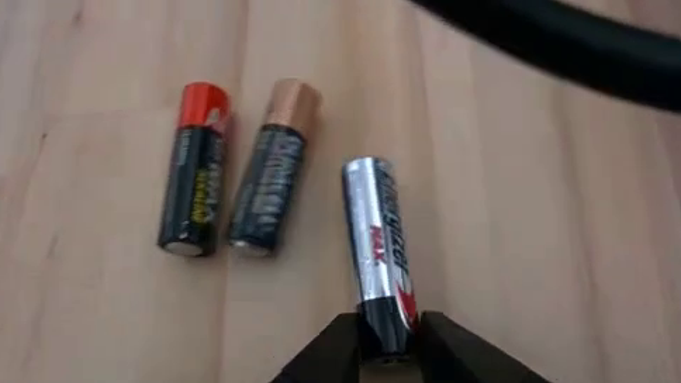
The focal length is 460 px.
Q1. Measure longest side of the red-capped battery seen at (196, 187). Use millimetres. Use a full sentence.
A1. Tip to tip, the red-capped battery seen at (196, 187) measures about 48 millimetres.

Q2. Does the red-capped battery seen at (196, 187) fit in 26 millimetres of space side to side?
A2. Yes

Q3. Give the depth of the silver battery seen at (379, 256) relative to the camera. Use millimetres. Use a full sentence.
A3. The estimated depth of the silver battery seen at (379, 256) from the camera is 101 millimetres.

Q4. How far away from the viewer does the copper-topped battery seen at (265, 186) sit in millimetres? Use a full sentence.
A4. The camera's distance to the copper-topped battery seen at (265, 186) comes out to 112 millimetres.

